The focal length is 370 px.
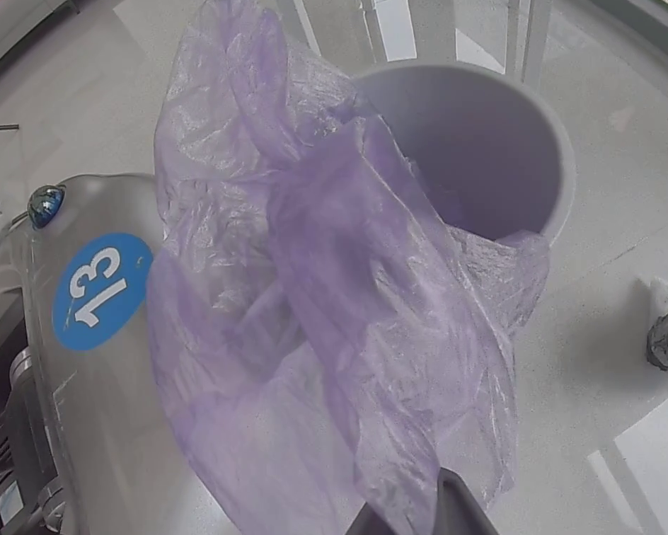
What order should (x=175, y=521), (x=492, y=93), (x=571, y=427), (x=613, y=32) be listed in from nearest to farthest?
(x=175, y=521)
(x=492, y=93)
(x=571, y=427)
(x=613, y=32)

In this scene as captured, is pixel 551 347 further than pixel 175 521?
Yes

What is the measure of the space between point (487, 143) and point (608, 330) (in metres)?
0.262

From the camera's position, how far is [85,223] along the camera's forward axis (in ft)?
0.970

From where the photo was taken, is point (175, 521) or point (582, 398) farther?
point (582, 398)

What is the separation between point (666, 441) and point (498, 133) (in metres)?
0.373

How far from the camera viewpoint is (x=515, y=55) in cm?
56.9

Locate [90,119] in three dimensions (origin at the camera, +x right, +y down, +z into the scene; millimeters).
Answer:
(-727, -424, 973)

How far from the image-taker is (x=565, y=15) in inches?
23.01

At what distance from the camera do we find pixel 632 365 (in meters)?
0.314

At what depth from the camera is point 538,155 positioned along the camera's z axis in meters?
0.231

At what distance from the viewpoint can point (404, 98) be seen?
29.6 cm

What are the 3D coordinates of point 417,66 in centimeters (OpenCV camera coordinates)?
(6.2, -16.5, 27.4)

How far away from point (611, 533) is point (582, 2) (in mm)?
980

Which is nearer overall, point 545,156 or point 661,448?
point 545,156

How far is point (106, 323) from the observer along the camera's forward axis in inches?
9.47

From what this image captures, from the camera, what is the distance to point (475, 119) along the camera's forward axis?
0.909 ft

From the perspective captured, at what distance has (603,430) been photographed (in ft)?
0.988

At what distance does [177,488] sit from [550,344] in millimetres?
377

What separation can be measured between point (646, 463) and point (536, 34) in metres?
0.542

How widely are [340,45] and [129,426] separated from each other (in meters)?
0.774

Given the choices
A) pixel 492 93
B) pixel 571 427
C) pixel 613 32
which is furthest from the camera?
pixel 613 32

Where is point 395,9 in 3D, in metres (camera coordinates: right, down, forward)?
(0.117, -0.592, 0.737)
